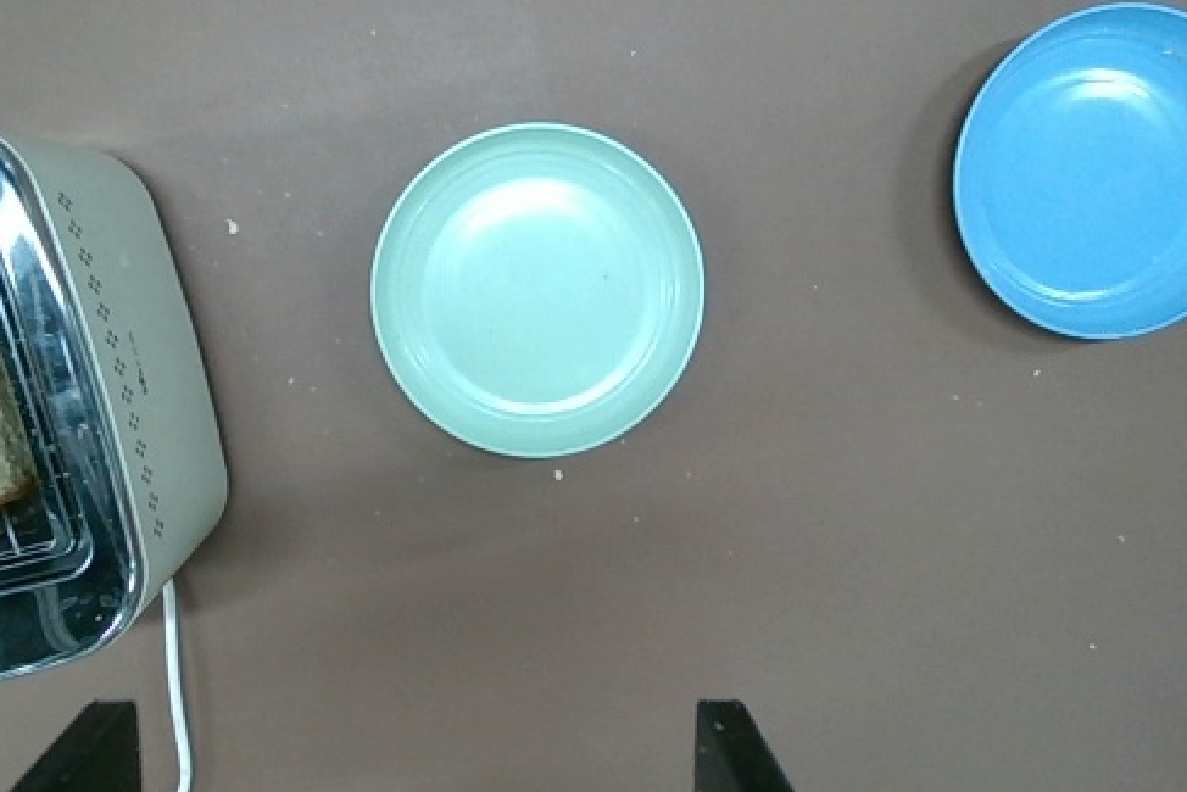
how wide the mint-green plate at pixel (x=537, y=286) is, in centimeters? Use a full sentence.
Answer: Width-wise, the mint-green plate at pixel (x=537, y=286) comes in at 20.0 cm.
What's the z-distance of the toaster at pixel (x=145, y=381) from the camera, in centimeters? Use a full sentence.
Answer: In this image, the depth of the toaster at pixel (x=145, y=381) is roughly 46.9 cm.
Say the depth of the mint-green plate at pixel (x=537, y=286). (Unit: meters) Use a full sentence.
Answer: The mint-green plate at pixel (x=537, y=286) sits 0.580 m from the camera.
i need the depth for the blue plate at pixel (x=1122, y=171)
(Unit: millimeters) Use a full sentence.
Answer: From the viewpoint of this photo, the blue plate at pixel (x=1122, y=171) is 575 mm away.
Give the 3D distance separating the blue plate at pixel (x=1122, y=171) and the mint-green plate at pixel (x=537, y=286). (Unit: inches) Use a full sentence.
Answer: The mint-green plate at pixel (x=537, y=286) lies at a distance from the blue plate at pixel (x=1122, y=171) of about 14.4 in.
